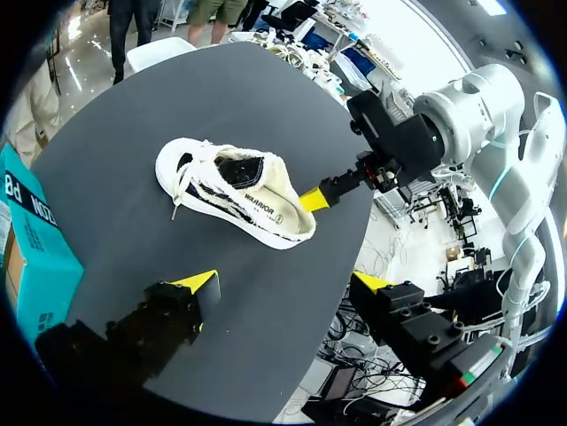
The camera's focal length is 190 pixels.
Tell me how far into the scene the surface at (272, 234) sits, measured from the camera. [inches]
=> I'd say 10.6 inches.
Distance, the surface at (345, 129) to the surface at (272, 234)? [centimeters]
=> It's about 44.3 centimeters.
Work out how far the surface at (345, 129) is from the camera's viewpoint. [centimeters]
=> I'd estimate 53.3 centimeters.
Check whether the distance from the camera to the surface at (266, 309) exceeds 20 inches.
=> no
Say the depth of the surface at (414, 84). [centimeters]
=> It's 251.9 centimeters away.
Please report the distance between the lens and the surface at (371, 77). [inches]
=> It's about 120.0 inches away.
